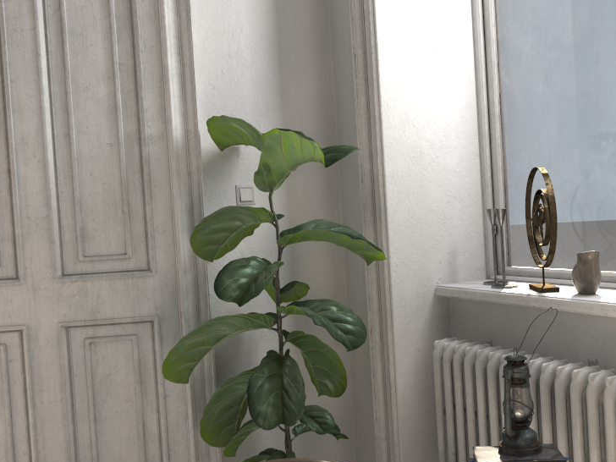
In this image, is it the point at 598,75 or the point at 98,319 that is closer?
the point at 598,75

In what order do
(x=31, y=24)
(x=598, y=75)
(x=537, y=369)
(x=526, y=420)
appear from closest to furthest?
1. (x=526, y=420)
2. (x=537, y=369)
3. (x=598, y=75)
4. (x=31, y=24)

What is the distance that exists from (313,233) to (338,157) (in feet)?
1.30

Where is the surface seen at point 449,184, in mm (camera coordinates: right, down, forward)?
(567, -188, 2980)

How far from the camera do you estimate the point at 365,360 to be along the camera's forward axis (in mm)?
3072

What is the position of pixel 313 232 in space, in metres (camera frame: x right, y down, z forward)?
(0.02, 0.00, 2.63)

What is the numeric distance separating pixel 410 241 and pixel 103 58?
136cm

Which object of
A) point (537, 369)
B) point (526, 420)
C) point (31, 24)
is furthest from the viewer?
point (31, 24)

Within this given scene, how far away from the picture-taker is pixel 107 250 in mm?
2898

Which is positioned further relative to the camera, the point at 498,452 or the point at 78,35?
the point at 78,35

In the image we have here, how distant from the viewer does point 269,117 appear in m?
3.04

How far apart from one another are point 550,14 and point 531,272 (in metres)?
0.96

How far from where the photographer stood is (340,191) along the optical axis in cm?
318

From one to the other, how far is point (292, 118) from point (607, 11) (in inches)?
49.4

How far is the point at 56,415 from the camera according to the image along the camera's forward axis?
9.45ft

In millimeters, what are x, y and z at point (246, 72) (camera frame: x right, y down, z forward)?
(-243, -631, 3003)

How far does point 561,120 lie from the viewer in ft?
8.83

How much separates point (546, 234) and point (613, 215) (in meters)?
0.25

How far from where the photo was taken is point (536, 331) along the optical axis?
2536 millimetres

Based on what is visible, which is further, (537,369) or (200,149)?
(200,149)

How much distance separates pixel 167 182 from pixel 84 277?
0.48 m

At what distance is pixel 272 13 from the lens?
305 centimetres

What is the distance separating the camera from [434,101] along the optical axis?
295cm
